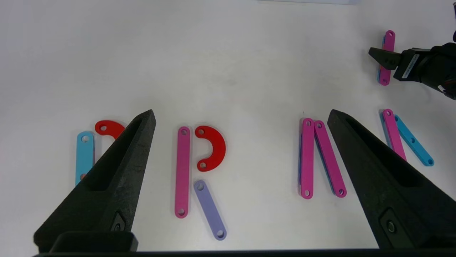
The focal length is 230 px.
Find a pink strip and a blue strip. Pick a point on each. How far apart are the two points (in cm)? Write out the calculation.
Pink strip: at (184, 134), depth ~ 34.4 cm
Blue strip: at (420, 152), depth ~ 42.0 cm
Difference across the image ~ 42.3 cm
Depth difference = 42.0 - 34.4 = 7.6 cm
Straight-line distance = sqrt(difference across the image**2 + depth difference**2) = sqrt(42.3**2 + 7.6**2) = 43.0 cm
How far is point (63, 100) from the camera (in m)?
0.324
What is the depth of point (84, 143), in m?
0.305
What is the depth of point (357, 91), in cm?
43.4
